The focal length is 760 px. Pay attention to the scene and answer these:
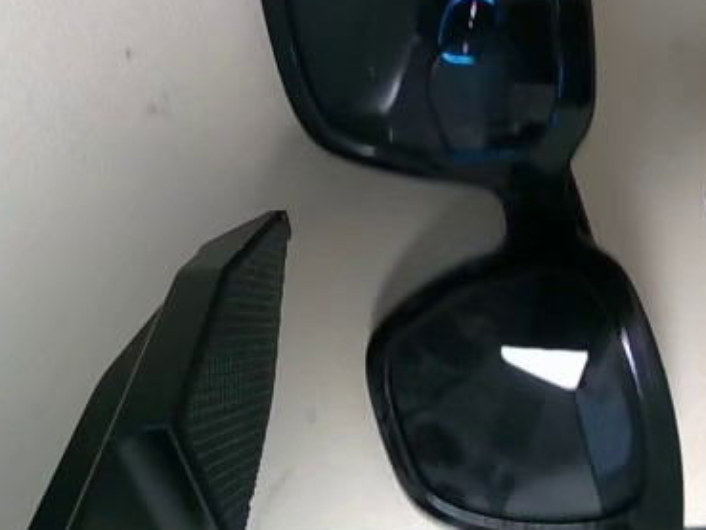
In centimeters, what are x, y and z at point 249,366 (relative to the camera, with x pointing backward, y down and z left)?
(-10.9, 1.4, 1.4)

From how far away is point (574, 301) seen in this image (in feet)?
0.46

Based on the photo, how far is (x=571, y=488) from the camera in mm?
151

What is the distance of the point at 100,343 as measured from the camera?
0.482 feet

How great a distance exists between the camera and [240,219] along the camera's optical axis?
5.64 inches

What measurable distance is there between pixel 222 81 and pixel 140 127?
0.054 ft

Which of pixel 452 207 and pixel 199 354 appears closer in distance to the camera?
pixel 199 354

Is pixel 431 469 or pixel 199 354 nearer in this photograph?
pixel 199 354

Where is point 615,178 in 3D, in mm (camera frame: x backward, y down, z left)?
(-147, -17, -53)

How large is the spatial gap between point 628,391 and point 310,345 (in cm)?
6.2

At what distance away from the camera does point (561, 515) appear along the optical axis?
0.15 m

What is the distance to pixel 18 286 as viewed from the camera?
14.3 centimetres

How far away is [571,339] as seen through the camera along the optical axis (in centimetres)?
14.2

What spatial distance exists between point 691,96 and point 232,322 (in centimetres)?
10.3

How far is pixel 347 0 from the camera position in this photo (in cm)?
13.0

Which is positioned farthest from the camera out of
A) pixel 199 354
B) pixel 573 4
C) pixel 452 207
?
pixel 452 207

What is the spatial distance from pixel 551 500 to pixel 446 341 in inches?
1.57
